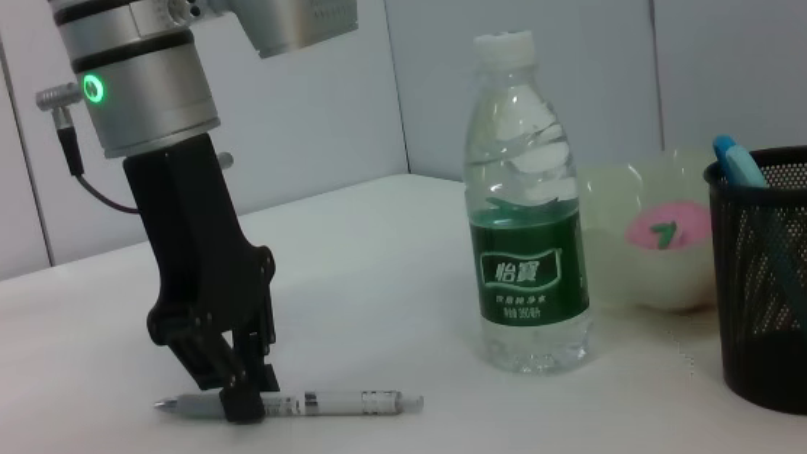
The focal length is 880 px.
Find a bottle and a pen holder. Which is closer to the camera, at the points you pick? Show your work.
Bottle: at (520, 171), depth: about 44.1 cm
Pen holder: at (797, 241), depth: about 37.1 cm
Compare the depths: 37.1 < 44.1
Closer to the camera: pen holder
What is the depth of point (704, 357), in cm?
45.7
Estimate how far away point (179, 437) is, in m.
0.449
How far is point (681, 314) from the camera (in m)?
0.517
